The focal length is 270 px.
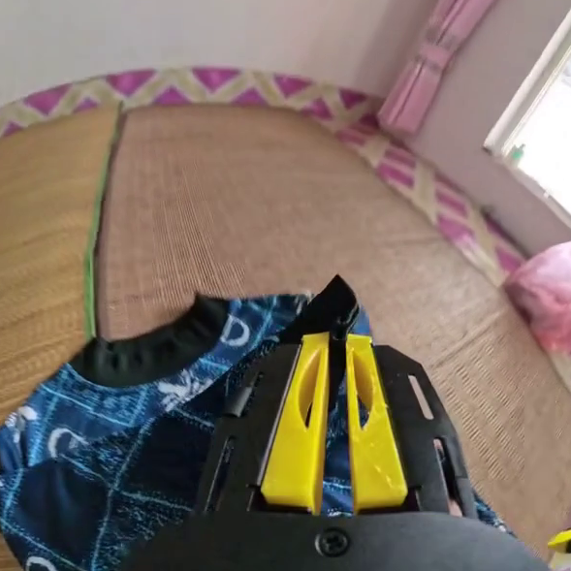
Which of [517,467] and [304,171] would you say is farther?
[304,171]

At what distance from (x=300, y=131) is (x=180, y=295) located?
1.118m

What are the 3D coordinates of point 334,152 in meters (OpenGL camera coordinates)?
(0.194, 0.591, -1.143)

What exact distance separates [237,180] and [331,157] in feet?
1.633

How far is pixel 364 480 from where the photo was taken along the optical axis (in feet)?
0.183

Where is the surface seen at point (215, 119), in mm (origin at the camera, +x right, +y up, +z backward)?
(-342, 757, -1150)

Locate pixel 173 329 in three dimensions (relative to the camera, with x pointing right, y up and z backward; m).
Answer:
(-0.176, -0.062, -0.411)

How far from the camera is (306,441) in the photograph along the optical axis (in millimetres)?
70

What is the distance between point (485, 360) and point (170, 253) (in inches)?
28.37

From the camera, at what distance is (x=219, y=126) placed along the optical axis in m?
1.087

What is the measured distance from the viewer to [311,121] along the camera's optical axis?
1.437 meters

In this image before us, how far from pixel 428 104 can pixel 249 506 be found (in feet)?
6.580

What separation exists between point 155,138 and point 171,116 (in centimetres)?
29.1

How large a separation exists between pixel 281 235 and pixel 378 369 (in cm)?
56.7

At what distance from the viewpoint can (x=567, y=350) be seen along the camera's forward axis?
0.565 meters

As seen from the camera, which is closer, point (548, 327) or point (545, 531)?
point (545, 531)

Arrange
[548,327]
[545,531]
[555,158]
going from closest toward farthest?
1. [545,531]
2. [548,327]
3. [555,158]

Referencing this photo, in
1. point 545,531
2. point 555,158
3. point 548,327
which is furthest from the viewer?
point 555,158

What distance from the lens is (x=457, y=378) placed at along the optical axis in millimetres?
452

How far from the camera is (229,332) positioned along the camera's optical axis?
419 millimetres

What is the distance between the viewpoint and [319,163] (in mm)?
1006

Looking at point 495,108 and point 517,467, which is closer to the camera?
point 517,467

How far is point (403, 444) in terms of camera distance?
2.47 inches
